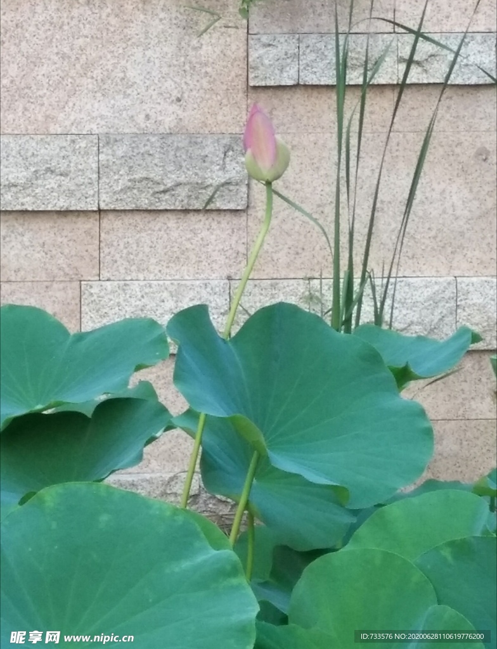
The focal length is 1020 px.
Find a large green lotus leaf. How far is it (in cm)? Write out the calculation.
Location: (305, 398)
Edge pixels: (169, 322), (424, 466)
Size in pixels = √((424 - 169)² + (466 - 322)²) = 293 px
True size ≈ 47.8 cm
Depth = focal length · true size / size in pixels = 1020 · 47.8 / 293 = 166.4 cm
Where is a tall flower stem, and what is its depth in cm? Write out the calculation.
Location: (227, 333)
Edge pixels: (181, 504), (272, 185)
Size in pixels = √((272 - 181)² + (504 - 185)²) = 332 px
True size ≈ 54.1 cm
Depth = focal length · true size / size in pixels = 1020 · 54.1 / 332 = 166.2 cm
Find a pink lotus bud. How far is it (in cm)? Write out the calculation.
Location: (264, 147)
Edge pixels: (253, 104), (272, 182)
Size in pixels = √((272 - 253)² + (182 - 104)²) = 80 px
True size ≈ 13.4 cm
Depth = focal length · true size / size in pixels = 1020 · 13.4 / 80 = 170.8 cm
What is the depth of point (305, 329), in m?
1.72
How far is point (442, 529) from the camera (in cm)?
142.2
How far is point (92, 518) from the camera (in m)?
1.32
